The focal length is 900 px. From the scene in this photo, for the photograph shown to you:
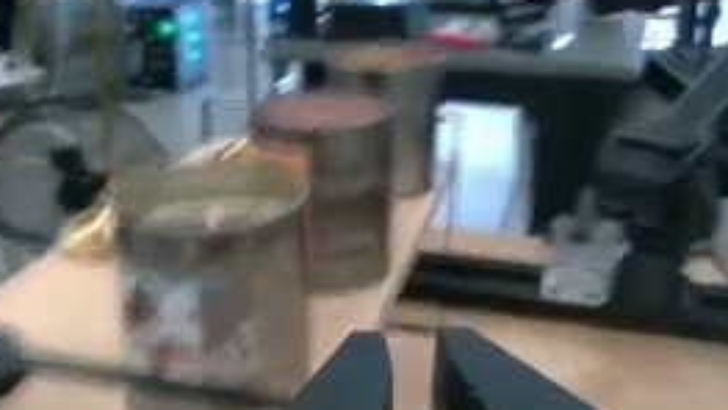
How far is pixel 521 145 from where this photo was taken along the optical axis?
1152 millimetres

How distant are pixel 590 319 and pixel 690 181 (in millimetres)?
140

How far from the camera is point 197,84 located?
4812 mm

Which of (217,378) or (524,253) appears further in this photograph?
(524,253)

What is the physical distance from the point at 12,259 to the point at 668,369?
2.450m

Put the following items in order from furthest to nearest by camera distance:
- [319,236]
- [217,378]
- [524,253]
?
1. [524,253]
2. [319,236]
3. [217,378]

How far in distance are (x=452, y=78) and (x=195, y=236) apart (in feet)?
2.621

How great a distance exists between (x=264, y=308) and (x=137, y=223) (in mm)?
55

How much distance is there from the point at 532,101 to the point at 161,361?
0.788m

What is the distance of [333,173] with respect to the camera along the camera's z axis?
1.438 ft

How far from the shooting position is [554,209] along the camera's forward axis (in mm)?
1076

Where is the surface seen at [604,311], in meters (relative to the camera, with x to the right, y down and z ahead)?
(0.198, 0.088, 0.750)

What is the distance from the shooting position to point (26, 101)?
4.511 metres

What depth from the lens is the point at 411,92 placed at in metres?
0.575

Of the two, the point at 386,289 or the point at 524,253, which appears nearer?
the point at 386,289

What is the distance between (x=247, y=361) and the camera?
326 millimetres

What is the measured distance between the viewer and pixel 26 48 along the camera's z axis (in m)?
4.573

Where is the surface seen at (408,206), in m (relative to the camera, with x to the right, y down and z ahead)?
(0.028, 0.001, 0.590)

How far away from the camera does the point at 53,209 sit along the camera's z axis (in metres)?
2.606

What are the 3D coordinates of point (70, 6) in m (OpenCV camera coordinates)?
(-1.525, -1.027, 4.574)

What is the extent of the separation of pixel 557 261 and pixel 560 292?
2.33 inches

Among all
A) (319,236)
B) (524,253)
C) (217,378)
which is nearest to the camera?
(217,378)
